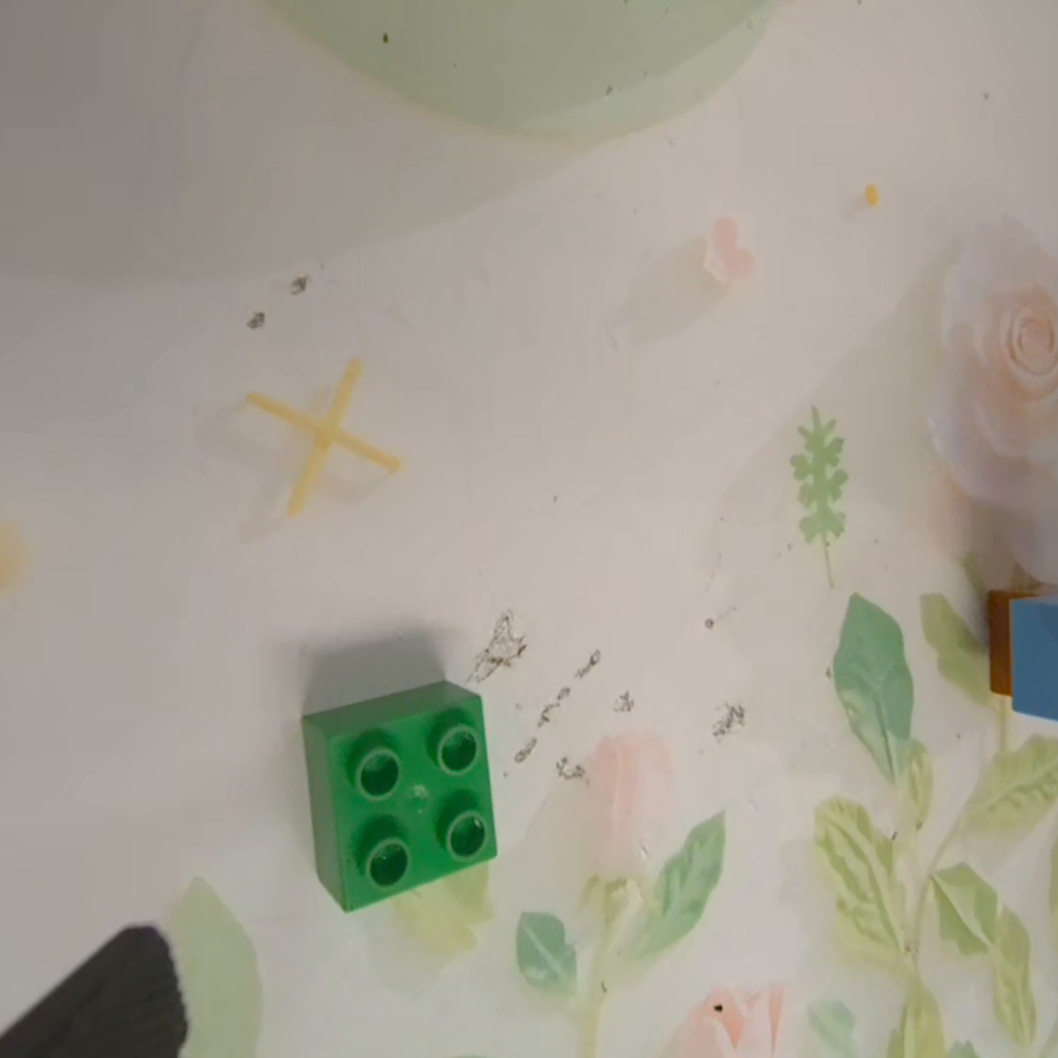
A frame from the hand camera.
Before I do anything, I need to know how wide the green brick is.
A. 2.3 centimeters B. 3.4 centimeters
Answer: B. 3.4 centimeters
